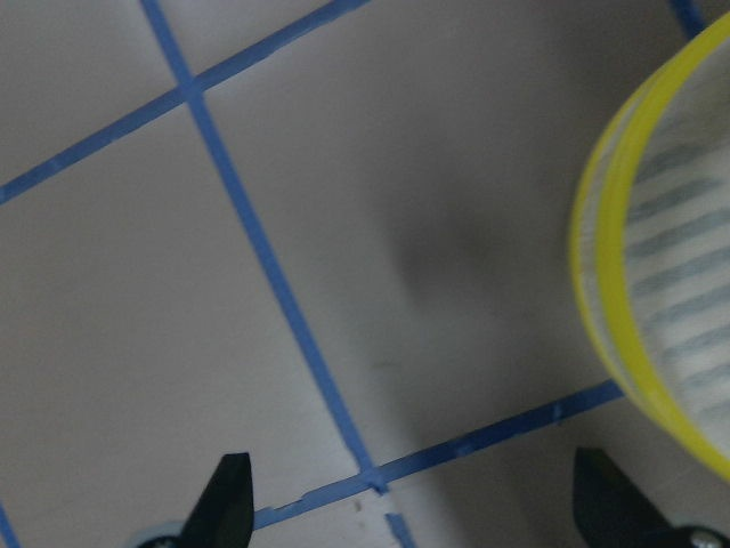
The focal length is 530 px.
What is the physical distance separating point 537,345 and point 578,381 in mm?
27

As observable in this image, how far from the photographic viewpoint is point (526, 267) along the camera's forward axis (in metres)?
0.270

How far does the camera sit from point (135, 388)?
0.314 m

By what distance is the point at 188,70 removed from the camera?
0.976ft

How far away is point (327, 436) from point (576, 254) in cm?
16.3

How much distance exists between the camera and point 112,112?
307mm

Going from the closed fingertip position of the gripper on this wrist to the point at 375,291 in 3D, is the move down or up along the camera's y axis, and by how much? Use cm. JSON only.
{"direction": "up", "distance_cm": 4.9}

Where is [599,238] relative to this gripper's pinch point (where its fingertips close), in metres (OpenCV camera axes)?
(0.079, -0.073, 0.049)

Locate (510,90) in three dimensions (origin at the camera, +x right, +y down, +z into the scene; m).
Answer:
(0.072, -0.093, 0.267)

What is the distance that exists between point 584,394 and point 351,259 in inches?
5.42

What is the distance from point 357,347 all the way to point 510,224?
0.104 meters

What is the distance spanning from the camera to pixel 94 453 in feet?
1.057

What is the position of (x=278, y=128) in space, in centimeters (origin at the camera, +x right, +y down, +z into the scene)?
(-4.9, -8.1, 29.0)

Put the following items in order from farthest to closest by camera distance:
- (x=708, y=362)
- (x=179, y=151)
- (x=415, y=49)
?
(x=179, y=151) > (x=415, y=49) > (x=708, y=362)

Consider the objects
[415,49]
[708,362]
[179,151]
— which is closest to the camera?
[708,362]

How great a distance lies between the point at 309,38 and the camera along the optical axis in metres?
0.284

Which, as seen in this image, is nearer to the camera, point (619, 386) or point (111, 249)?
point (619, 386)

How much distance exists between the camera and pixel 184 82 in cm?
29.8

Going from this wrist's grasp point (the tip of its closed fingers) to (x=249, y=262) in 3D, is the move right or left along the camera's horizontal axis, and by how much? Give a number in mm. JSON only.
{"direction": "left", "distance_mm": 79}

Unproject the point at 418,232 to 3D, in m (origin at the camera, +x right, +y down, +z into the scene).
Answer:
(0.026, -0.023, 0.279)

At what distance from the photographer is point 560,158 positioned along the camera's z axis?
26.4 cm

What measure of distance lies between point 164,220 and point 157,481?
155 mm

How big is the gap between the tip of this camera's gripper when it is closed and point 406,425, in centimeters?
12.7

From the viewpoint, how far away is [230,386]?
30.3cm

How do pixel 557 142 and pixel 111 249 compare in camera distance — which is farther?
pixel 111 249

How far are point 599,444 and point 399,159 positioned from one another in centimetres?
17.8

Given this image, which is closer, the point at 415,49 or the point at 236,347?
the point at 415,49
